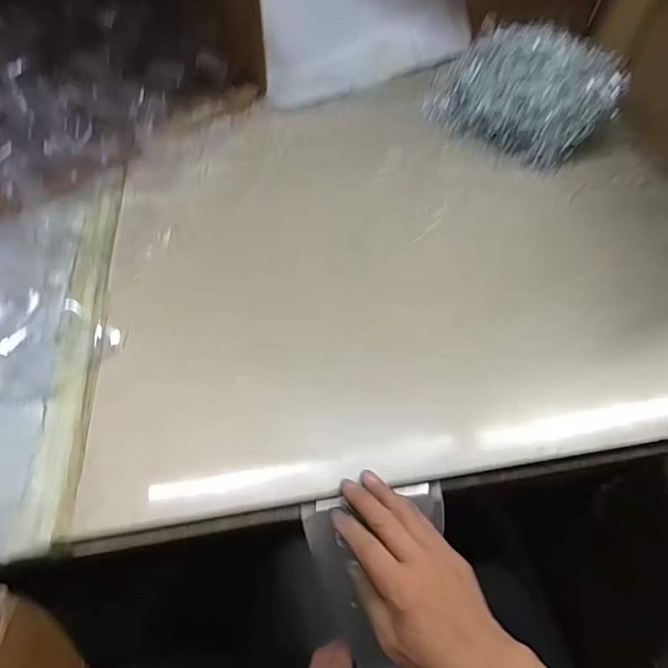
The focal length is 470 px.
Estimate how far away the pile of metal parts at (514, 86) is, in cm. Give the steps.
Edge pixels: (459, 56), (603, 125)
Actual span ~ 22.3 cm
Span in the image = sqrt((603 - 459)**2 + (125 - 56)**2) = 160 px
Distance = focal length * actual span / span in the image = 470 * 22.3 / 160 = 65.5 cm
